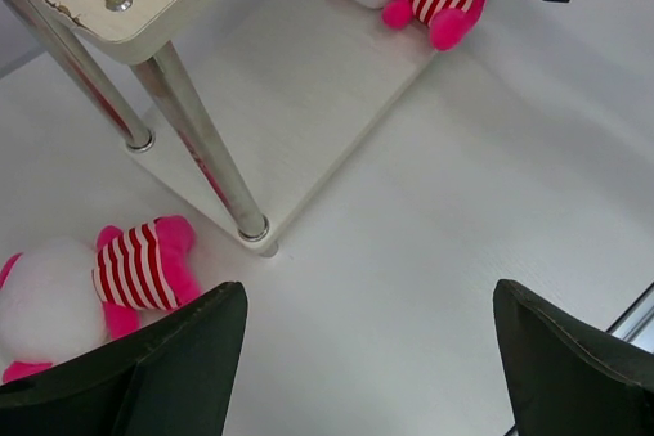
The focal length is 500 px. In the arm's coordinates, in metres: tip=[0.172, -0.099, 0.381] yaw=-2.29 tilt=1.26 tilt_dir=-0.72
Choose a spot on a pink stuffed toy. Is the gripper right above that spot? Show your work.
Pink stuffed toy: pixel (67, 293)
Where the gripper would land: (379, 394)
Error right in the image ≈ -0.279 m
Error up in the image ≈ 0.080 m
Image right, in the arm's axes = (cos(yaw), sin(yaw)) = (cos(-2.29), sin(-2.29)) = (-0.659, -0.752)
Image up, in the arm's axes = (-sin(yaw), cos(yaw)) = (0.752, -0.659)
Move = error right × image right + error up × image up = -0.279 × (-0.659, -0.752) + 0.080 × (0.752, -0.659) = (0.244, 0.157) m
Goal = tip + move = (0.172, -0.099) + (0.244, 0.157) = (0.416, 0.058) m
Distance to move = √(0.244² + 0.157²) = 0.290 m
Lined up (within 0.02 m)? 0.290 ≥ 0.02, so no
